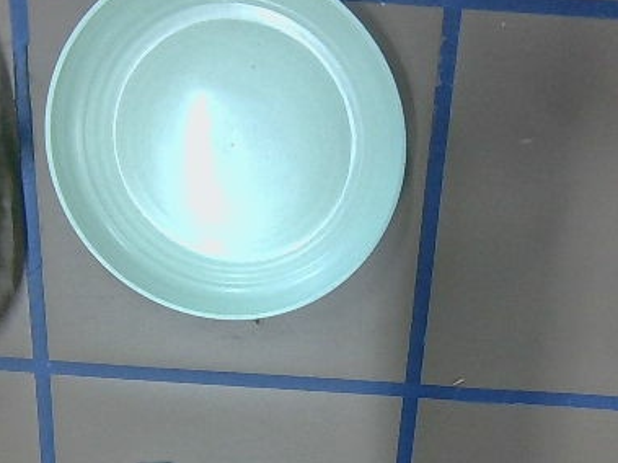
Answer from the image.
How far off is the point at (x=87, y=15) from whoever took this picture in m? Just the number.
0.407
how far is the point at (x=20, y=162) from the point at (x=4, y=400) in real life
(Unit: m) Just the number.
0.158
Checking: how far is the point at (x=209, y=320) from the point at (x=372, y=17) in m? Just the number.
0.204
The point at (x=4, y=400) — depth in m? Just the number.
0.499
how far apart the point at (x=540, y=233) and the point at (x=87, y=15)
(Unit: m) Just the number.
0.277
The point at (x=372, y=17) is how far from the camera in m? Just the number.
0.423
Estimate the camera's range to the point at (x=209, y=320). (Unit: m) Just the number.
0.475
